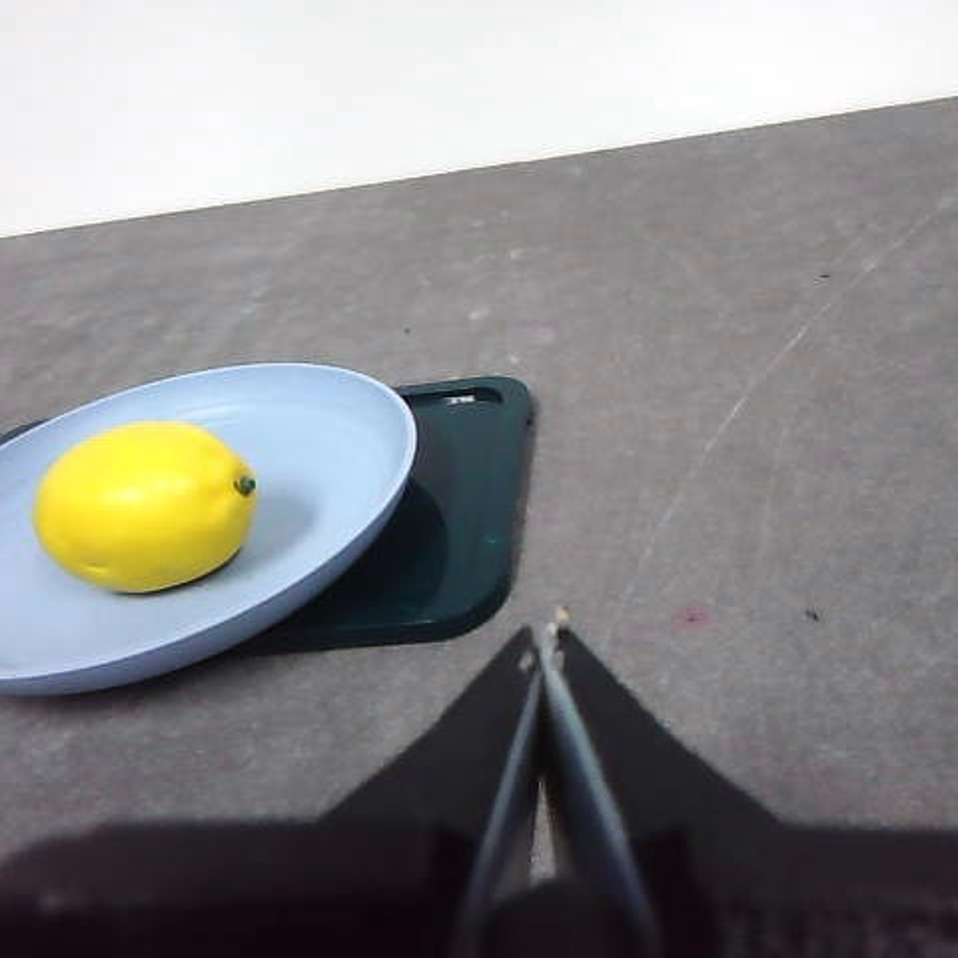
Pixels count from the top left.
Measured across, the lemon near x=142, y=507 comes to 7.2 centimetres.
The lemon near x=142, y=507 has a depth from the camera of 29.9 centimetres.
